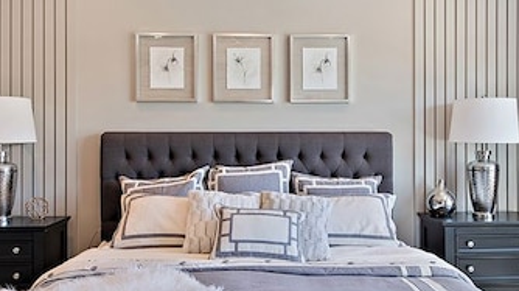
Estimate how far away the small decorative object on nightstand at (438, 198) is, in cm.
342.6
